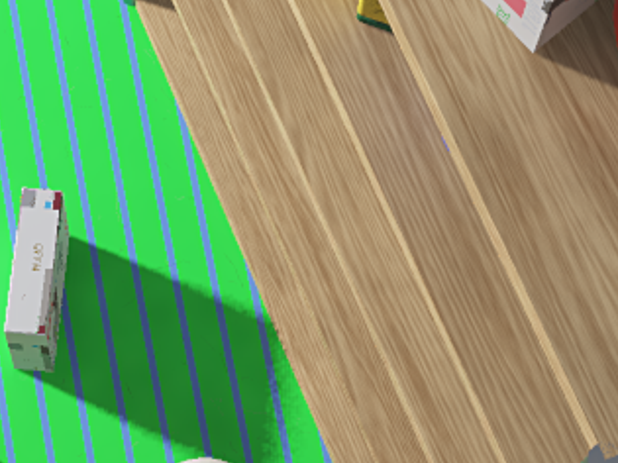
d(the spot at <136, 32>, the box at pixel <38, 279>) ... 0.2 m
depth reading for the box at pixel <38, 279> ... 1.3 m
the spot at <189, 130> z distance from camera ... 1.4 m
